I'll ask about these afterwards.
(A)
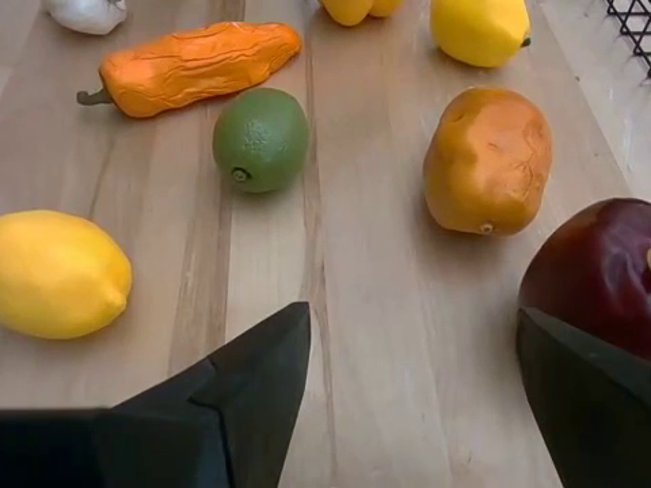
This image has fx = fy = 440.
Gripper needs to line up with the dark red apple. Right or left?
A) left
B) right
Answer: B
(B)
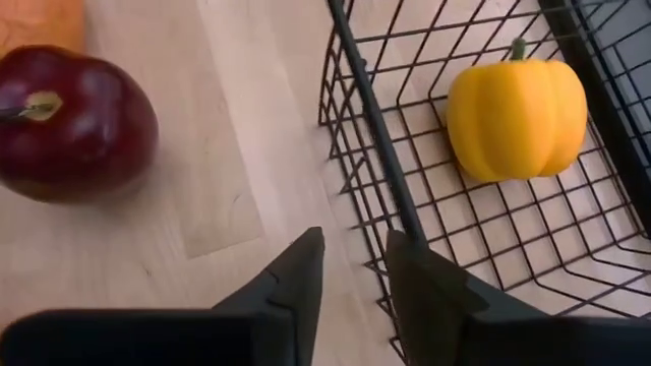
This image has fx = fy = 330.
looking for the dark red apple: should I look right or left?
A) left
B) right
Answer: A
